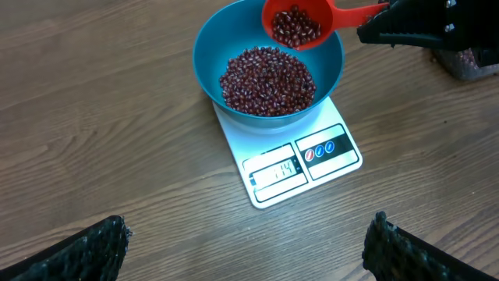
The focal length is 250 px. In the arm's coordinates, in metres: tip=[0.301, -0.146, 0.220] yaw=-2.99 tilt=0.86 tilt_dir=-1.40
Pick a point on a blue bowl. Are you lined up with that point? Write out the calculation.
Blue bowl: at (204, 66)
Spot straight below the gripper: (252, 243)
Gap right in the image ~ -0.058 m
Gap up in the image ~ 0.193 m
Image right, in the arm's axes = (cos(yaw), sin(yaw)) = (cos(-2.99), sin(-2.99)) = (-0.989, -0.151)
Image up, in the arm's axes = (-sin(yaw), cos(yaw)) = (0.151, -0.989)
Move = gap right * image right + gap up * image up = -0.058 * (-0.989, -0.151) + 0.193 * (0.151, -0.989) = (0.087, -0.182) m
New position = tip + move = (0.301, -0.146) + (0.087, -0.182) = (0.388, -0.328) m
Distance to move = sqrt(0.087**2 + (-0.182)**2) = 0.202 m
Lined up (within 0.02 m)? 0.202 >= 0.02, so no
